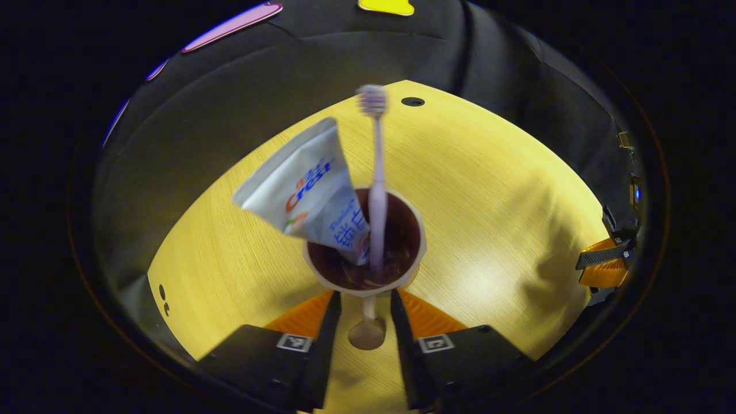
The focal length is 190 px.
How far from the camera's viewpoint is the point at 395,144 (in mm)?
281

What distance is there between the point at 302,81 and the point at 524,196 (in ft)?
1.47

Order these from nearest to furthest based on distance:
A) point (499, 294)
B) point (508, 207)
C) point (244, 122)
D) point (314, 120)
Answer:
point (499, 294) < point (508, 207) < point (244, 122) < point (314, 120)

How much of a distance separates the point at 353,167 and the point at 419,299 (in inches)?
8.54

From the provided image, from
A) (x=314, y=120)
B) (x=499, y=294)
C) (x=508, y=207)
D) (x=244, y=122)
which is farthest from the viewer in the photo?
(x=314, y=120)

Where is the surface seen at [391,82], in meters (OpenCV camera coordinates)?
(0.067, -0.399, 0.381)

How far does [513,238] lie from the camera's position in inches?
7.47

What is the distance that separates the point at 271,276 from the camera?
203 mm

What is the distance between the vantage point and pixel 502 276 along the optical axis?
0.558 feet

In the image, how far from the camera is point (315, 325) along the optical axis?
8.1cm

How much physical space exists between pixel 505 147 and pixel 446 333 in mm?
369

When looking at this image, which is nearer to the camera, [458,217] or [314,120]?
[458,217]

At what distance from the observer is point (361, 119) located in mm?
322

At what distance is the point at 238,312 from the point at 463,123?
1.796 feet

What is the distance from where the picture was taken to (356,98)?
36.9 centimetres

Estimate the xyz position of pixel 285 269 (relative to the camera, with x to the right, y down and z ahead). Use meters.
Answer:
(-0.103, 0.083, 0.206)

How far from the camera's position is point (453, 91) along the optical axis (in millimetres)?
472

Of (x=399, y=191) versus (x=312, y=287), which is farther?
(x=399, y=191)

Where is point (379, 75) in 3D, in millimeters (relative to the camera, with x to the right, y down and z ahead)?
(33, -386, 339)

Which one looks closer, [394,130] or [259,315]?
[259,315]

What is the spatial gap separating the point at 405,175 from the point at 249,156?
319 millimetres

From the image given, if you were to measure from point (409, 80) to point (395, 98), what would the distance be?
0.492ft

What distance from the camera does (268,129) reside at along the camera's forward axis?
0.29 meters
